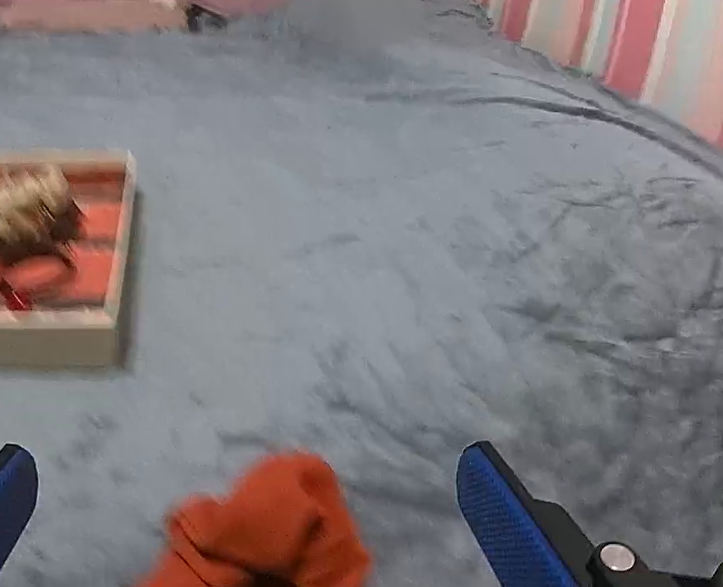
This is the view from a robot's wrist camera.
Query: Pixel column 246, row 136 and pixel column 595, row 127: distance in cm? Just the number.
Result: 40.9
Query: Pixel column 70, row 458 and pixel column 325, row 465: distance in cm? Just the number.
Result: 11.9
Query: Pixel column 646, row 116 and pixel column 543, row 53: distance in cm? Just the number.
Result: 58.6
